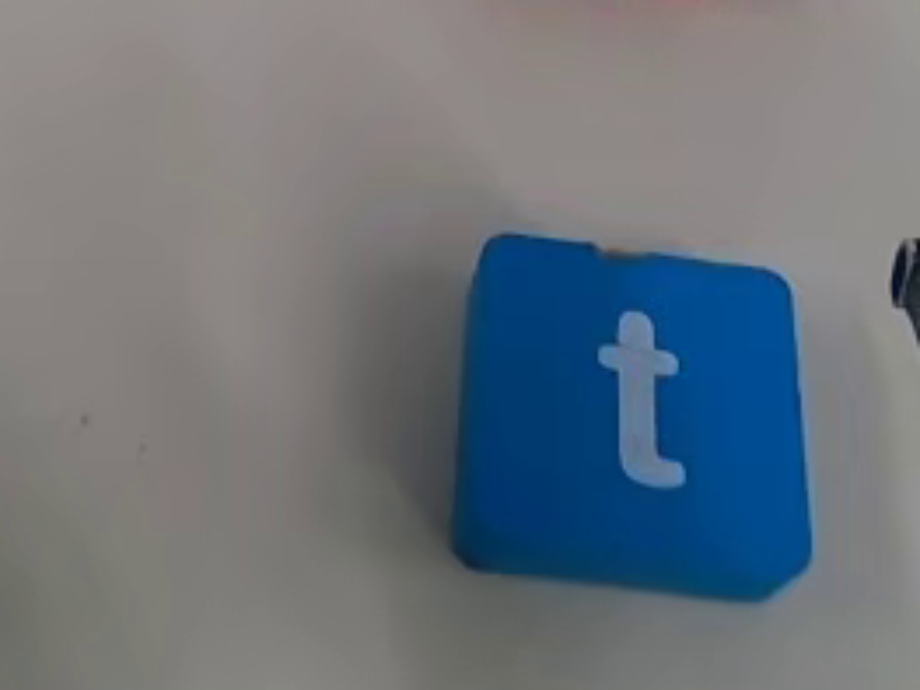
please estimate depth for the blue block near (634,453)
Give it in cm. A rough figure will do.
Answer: 12 centimetres
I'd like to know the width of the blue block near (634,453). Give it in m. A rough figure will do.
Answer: 0.03 metres
